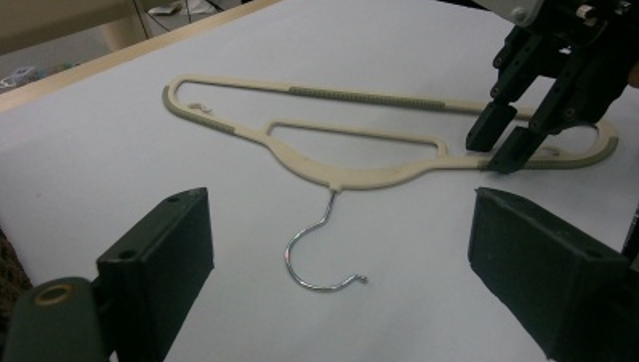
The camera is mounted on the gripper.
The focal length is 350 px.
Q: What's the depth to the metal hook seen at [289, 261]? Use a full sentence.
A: Relative to the camera, the metal hook seen at [289, 261] sits at a depth of 22 cm.
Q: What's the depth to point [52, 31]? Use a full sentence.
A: Relative to the camera, point [52, 31] sits at a depth of 124 cm.
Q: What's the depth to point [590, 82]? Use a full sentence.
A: Relative to the camera, point [590, 82] sits at a depth of 19 cm.
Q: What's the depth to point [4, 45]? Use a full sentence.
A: Relative to the camera, point [4, 45] sits at a depth of 117 cm.
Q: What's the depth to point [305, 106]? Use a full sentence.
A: Relative to the camera, point [305, 106] sits at a depth of 34 cm.
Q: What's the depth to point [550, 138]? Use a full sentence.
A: Relative to the camera, point [550, 138] sits at a depth of 29 cm.
